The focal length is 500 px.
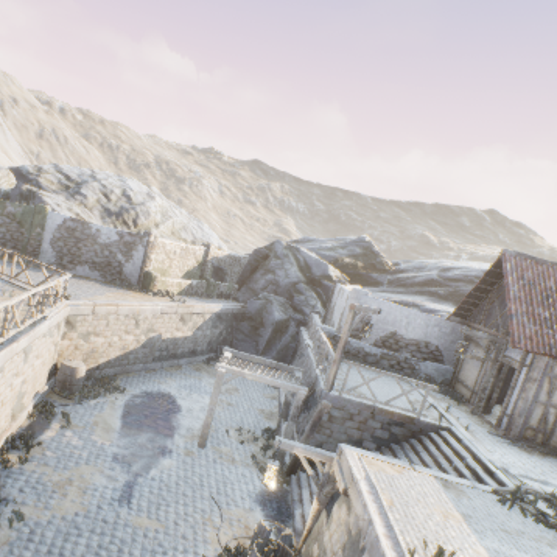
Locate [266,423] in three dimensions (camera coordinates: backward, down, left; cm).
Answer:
(-2134, 637, 57)

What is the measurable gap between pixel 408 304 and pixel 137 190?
21.5 m

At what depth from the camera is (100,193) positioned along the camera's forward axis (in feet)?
114

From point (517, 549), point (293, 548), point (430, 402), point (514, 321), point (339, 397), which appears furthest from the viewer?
point (430, 402)

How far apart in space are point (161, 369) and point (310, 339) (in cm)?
786

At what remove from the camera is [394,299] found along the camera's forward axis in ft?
106

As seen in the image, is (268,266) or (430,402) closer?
(430,402)

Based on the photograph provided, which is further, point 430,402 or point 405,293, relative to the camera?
point 405,293

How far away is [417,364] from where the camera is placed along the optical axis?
22947 millimetres

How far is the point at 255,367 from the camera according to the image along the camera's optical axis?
18.0 meters

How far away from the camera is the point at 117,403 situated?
60.6 feet

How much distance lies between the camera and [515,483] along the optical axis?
505 inches

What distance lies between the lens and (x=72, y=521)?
35.0 feet

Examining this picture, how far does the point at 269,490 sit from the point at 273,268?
19.1 meters

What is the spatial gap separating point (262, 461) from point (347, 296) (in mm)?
10098

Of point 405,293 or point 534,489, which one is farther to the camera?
point 405,293

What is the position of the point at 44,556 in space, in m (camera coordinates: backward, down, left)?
(-9.31, 5.82, 4.87)

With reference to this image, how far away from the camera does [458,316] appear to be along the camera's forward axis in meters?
22.6

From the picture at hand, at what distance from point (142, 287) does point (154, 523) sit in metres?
16.4

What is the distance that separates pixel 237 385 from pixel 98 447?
11748 mm

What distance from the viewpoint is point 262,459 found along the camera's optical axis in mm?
17527

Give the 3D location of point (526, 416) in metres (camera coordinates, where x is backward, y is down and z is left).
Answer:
(-17.13, 4.51, -7.78)

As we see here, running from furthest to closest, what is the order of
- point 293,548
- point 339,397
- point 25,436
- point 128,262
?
point 128,262, point 339,397, point 25,436, point 293,548
